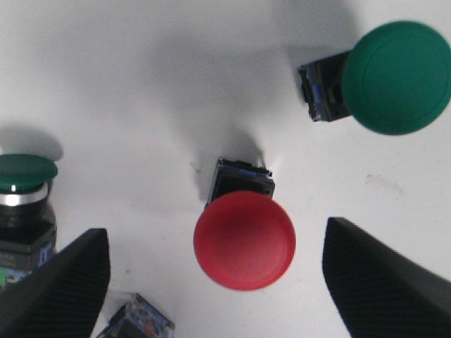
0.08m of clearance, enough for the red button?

yes

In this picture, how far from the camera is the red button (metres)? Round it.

approximately 0.13m

